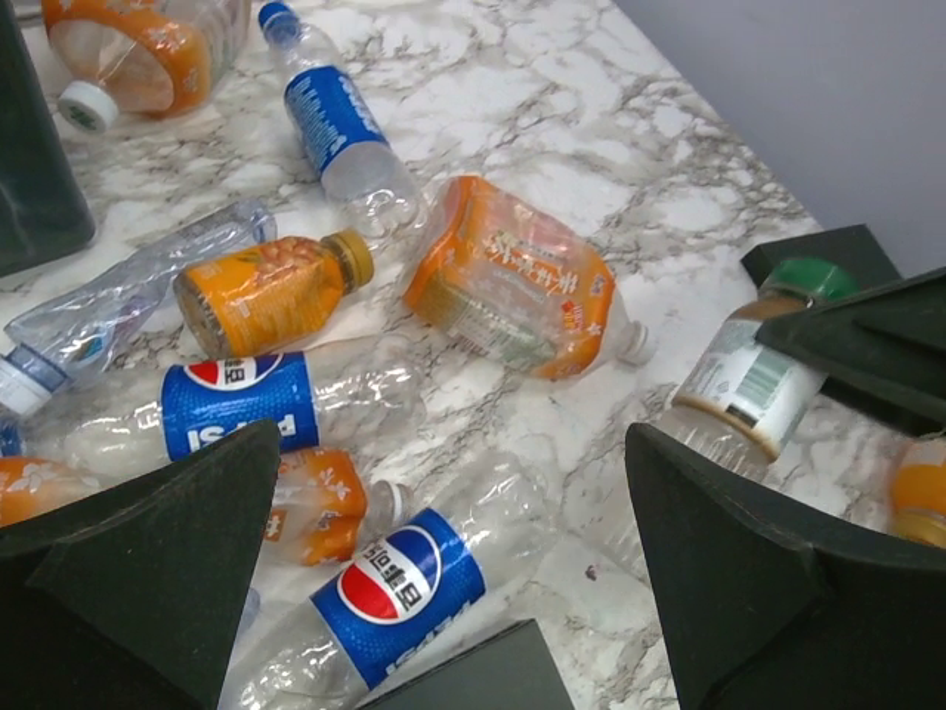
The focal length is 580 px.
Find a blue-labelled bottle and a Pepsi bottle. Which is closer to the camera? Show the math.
Blue-labelled bottle: at (331, 119), depth ≈ 40.7 cm
Pepsi bottle: at (392, 585), depth ≈ 28.5 cm
Compare the depths: 28.5 < 40.7
Answer: Pepsi bottle
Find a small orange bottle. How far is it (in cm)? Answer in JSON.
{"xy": [274, 289], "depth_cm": 33.8}
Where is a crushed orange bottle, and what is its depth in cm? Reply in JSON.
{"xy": [510, 283], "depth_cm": 40.1}
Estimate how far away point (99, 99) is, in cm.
37.1
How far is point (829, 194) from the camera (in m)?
0.615
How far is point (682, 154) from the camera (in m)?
0.594
